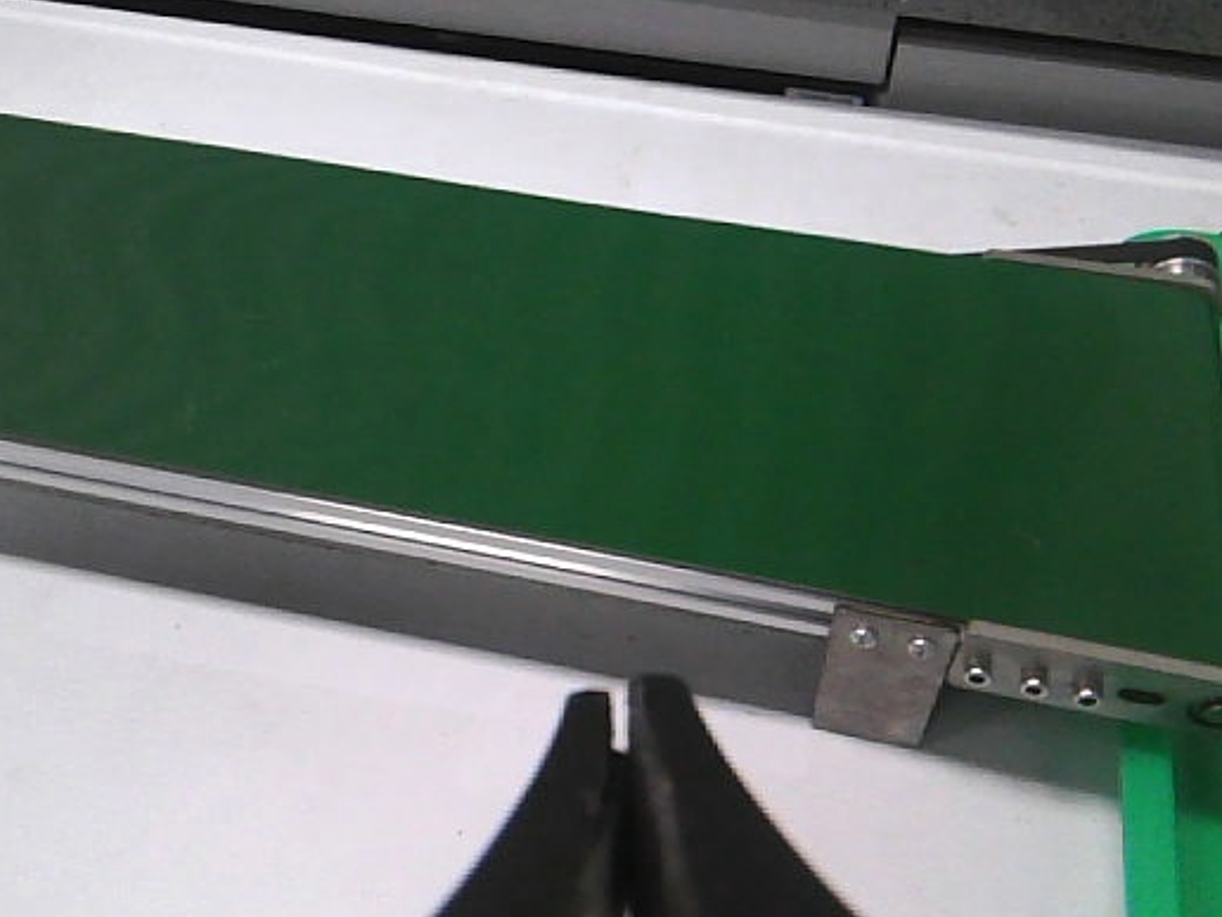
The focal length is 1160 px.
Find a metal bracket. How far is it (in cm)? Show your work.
Pixel: (889, 659)
Edge pixels: (825, 663), (941, 687)
Apparent span = √((941 − 825)² + (687 − 663)²) = 118 px
Actual span ≈ 3.2 cm
Depth = focal length × actual span ÷ apparent span = 1160 × 3.2 ÷ 118 = 31.5 cm
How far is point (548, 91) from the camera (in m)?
0.58
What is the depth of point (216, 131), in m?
0.56
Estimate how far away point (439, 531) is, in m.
0.34
